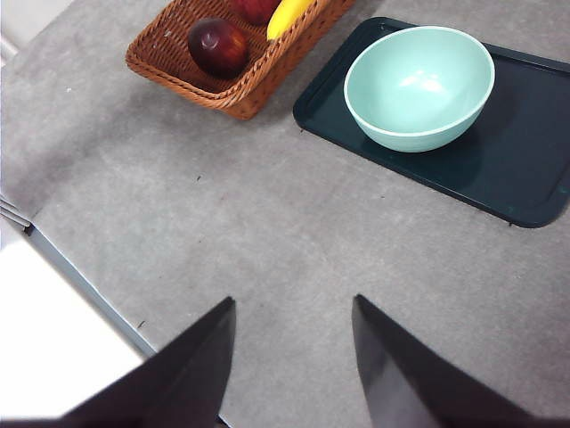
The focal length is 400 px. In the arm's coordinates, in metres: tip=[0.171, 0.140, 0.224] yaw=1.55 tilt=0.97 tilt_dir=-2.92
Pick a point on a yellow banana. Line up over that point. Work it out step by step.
Yellow banana: at (289, 13)
Going straight down, the gripper lands at: (383, 398)
Error right in the image ≈ -0.049 m
Error up in the image ≈ 0.369 m
Image right, in the arm's axes = (cos(yaw), sin(yaw)) = (cos(1.55), sin(1.55)) = (0.021, 1.000)
Image up, in the arm's axes = (-sin(yaw), cos(yaw)) = (-1.000, 0.021)
Move = error right · image right + error up · image up = -0.049 · (0.021, 1.000) + 0.369 · (-1.000, 0.021) = (-0.370, -0.041) m
New position = tip + move = (0.171, 0.140) + (-0.370, -0.041) = (-0.199, 0.099) m
Distance to move = √((-0.370)² + (-0.041)²) = 0.372 m
Lined up before moving (within 0.02 m)? 0.372 ≥ 0.02, so no
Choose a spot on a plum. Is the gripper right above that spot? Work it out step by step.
Plum: at (218, 46)
Going straight down, the gripper lands at: (383, 398)
Error right in the image ≈ -0.128 m
Error up in the image ≈ 0.341 m
Image right, in the arm's axes = (cos(yaw), sin(yaw)) = (cos(1.55), sin(1.55)) = (0.021, 1.000)
Image up, in the arm's axes = (-sin(yaw), cos(yaw)) = (-1.000, 0.021)
Move = error right · image right + error up · image up = -0.128 · (0.021, 1.000) + 0.341 · (-1.000, 0.021) = (-0.344, -0.121) m
New position = tip + move = (0.171, 0.140) + (-0.344, -0.121) = (-0.173, 0.019) m
Distance to move = √((-0.344)² + (-0.121)²) = 0.365 m
Lined up (within 0.02 m)? 0.365 ≥ 0.02, so no
